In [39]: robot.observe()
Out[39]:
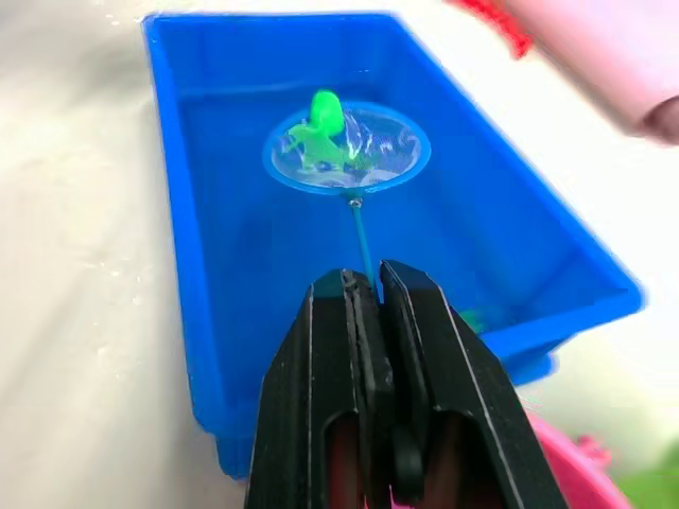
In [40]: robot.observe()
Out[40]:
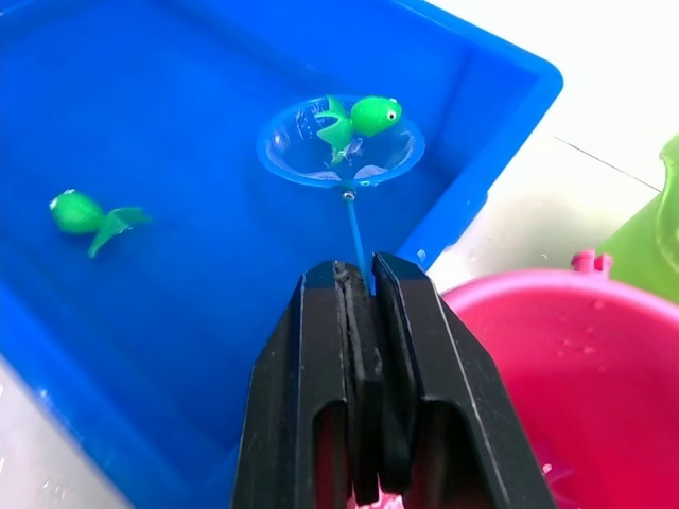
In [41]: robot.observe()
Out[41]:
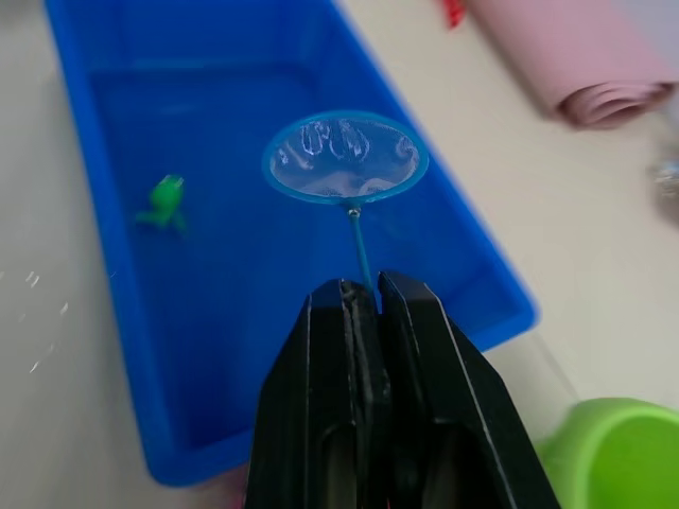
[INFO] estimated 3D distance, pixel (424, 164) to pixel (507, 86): 38.2 cm
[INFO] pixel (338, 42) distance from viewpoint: 31.8 cm
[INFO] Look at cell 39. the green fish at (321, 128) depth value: 19.8 cm
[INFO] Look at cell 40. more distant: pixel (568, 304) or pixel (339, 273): pixel (568, 304)
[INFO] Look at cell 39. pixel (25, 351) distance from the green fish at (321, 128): 19.2 cm
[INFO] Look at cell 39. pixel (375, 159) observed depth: 19.3 cm
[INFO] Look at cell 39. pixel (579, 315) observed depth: 17.6 cm
